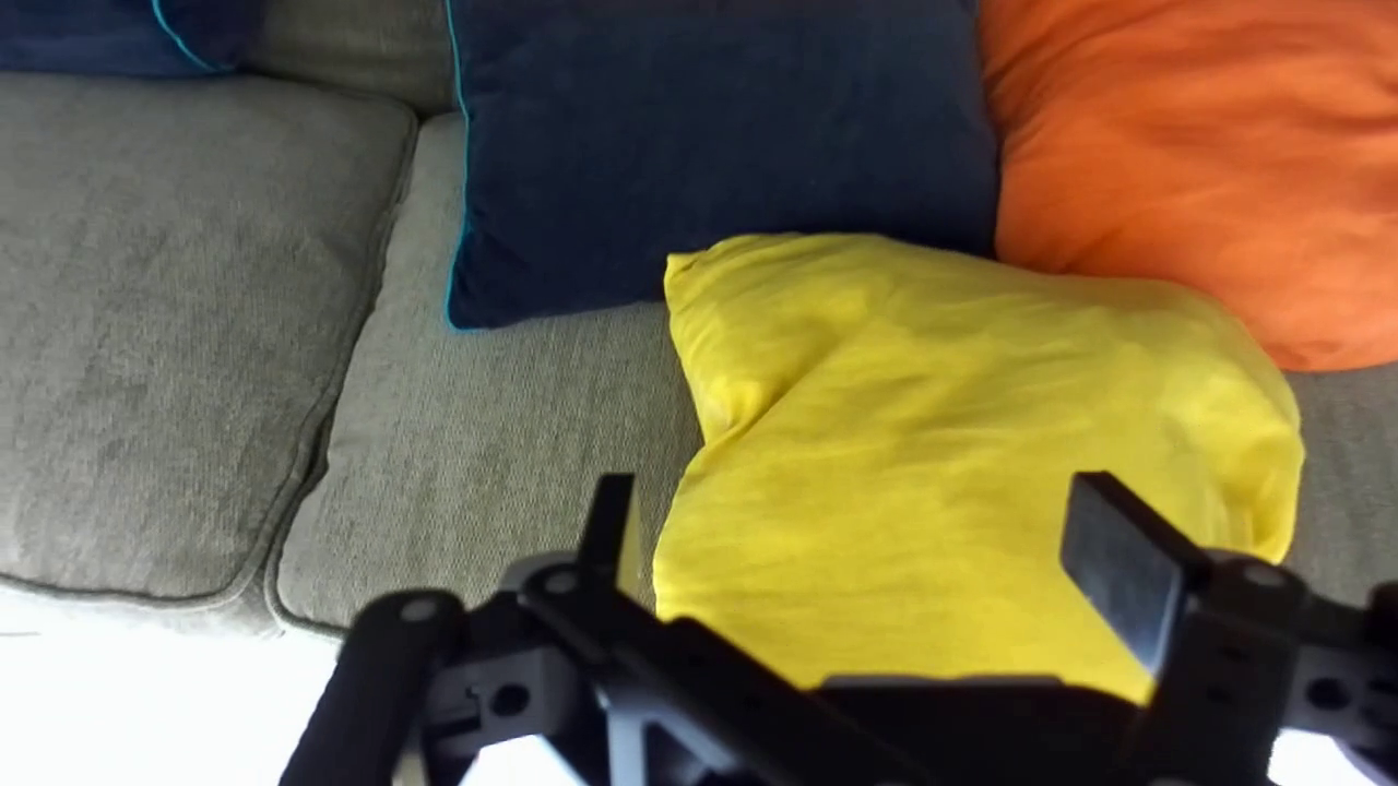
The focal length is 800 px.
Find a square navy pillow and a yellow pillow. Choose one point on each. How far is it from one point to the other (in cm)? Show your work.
Square navy pillow: pixel (686, 123), depth ≈ 52.3 cm
Yellow pillow: pixel (920, 378), depth ≈ 43.4 cm
Difference across the image ≈ 21.2 cm
Depth difference = 52.3 - 43.4 = 8.9 cm
Total distance = √(difference across the image² + depth difference²) = √(21.2² + 8.9²) = 23.0 cm
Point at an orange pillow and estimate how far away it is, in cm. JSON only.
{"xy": [1196, 112], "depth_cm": 53.9}
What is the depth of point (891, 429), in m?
0.423
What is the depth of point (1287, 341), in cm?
56.7
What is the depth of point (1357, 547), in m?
0.571
